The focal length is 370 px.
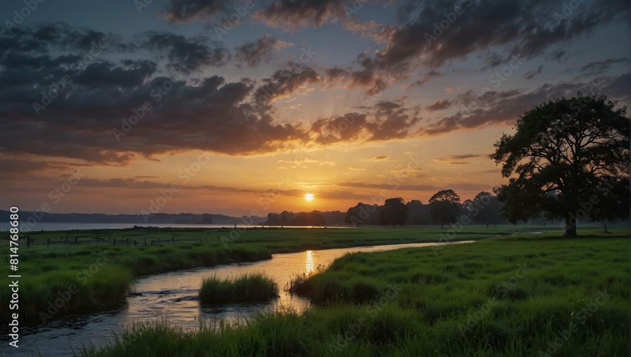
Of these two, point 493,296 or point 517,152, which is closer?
point 493,296

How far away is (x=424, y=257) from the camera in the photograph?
1186 inches

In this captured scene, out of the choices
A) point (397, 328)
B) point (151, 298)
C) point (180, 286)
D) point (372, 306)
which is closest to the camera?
point (397, 328)

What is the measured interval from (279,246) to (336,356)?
50126mm

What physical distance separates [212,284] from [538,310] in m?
15.0

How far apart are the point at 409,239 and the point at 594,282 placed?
211 ft

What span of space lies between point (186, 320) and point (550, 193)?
174 feet

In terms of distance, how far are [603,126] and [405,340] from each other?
45.7 m

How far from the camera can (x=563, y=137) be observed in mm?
43906

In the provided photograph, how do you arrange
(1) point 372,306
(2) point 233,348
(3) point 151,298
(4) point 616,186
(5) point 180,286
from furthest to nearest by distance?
(4) point 616,186 > (5) point 180,286 > (3) point 151,298 > (1) point 372,306 > (2) point 233,348

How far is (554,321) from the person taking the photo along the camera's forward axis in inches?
397

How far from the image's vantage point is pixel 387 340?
9898mm

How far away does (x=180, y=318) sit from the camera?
1517 centimetres

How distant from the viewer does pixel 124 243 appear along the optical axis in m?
51.7

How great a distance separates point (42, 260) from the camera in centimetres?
2636

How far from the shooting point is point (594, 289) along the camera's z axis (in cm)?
1395

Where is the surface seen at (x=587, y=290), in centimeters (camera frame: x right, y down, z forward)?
(1030, 424, 1403)

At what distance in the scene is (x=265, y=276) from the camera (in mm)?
22016

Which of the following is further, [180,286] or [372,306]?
[180,286]

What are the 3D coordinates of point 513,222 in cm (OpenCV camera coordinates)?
(2551, 572, 4766)

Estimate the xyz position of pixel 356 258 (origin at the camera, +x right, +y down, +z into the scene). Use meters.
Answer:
(3.30, 6.53, 30.09)

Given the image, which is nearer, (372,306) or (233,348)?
(233,348)

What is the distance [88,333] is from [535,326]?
14.4 m
